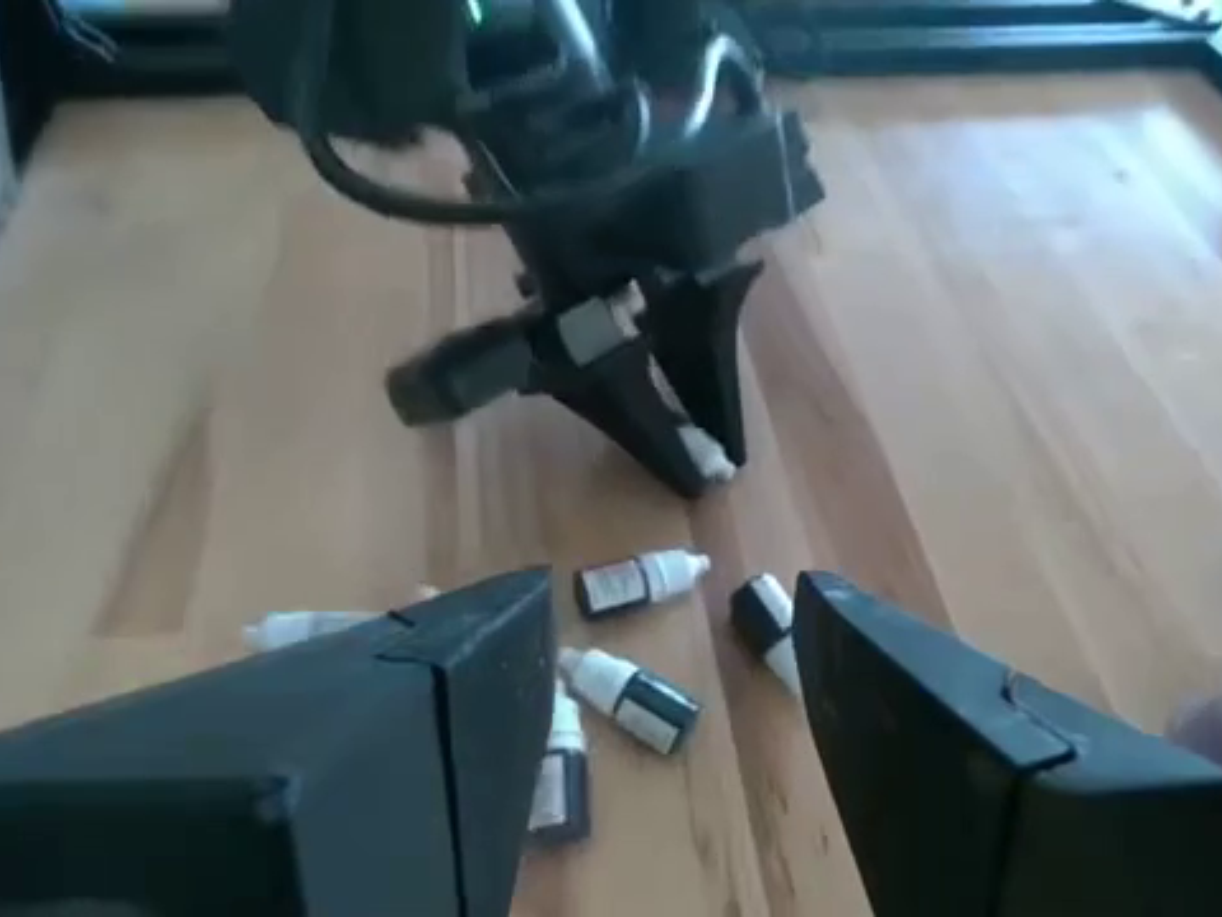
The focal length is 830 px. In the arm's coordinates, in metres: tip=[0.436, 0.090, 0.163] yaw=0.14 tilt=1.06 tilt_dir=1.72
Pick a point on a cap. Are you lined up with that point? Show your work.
Cap: at (709, 459)
Spot straight below the gripper: (656, 905)
Offset right in the picture ≈ 0.025 m
Offset up in the picture ≈ 0.154 m
Picture right, in the arm's axes = (cos(yaw), sin(yaw)) = (cos(0.14), sin(0.14)) = (0.990, 0.140)
Picture up, in the arm's axes = (-sin(yaw), cos(yaw)) = (-0.140, 0.990)
Move = offset right × picture right + offset up × picture up = 0.025 × (0.990, 0.140) + 0.154 × (-0.140, 0.990) = (0.003, 0.156) m
Goal = tip + move = (0.436, 0.090) + (0.003, 0.156) = (0.439, 0.246) m
Distance to move = √(0.003² + 0.156²) = 0.156 m
Lined up (within 0.02 m)? 0.156 ≥ 0.02, so no
